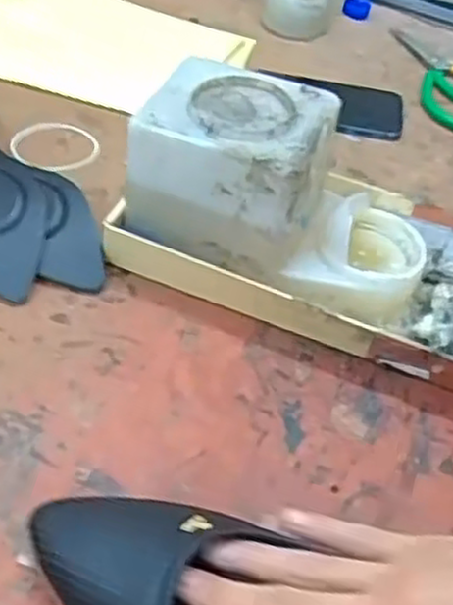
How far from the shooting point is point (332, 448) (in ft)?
1.471

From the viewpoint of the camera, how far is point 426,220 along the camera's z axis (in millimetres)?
560

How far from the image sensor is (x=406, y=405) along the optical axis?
476 mm

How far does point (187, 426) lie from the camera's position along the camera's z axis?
448mm

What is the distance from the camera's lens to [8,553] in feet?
1.253

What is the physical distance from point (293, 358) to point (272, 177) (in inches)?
4.82

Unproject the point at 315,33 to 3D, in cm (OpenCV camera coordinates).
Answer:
(9.5, -29.2, 79.5)

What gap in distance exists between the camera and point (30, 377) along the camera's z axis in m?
0.455

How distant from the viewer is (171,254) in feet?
1.603

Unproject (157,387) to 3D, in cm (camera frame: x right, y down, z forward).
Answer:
(-4.4, 5.1, 46.4)

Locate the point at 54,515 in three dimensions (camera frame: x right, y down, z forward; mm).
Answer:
(-85, 102, 367)

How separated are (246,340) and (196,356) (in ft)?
0.119

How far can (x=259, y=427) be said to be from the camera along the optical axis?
0.453 metres

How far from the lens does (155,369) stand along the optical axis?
1.548ft

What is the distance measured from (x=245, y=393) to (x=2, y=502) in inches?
6.14

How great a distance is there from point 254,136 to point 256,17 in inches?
15.77

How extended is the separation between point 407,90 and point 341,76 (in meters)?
0.066

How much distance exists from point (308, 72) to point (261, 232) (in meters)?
0.335
